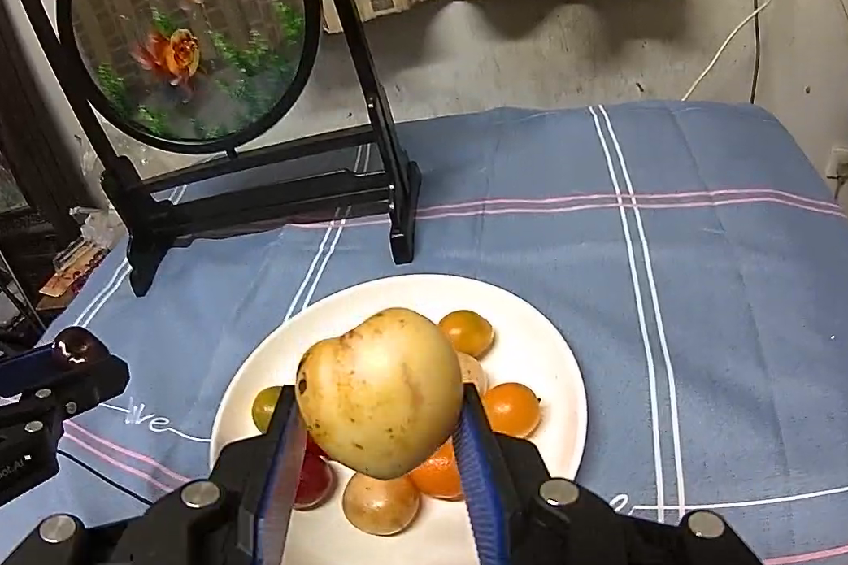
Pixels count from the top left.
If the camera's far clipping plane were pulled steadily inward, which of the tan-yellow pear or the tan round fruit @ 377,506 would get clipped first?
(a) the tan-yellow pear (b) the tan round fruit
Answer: b
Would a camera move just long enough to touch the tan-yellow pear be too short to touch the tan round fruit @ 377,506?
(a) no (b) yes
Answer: b
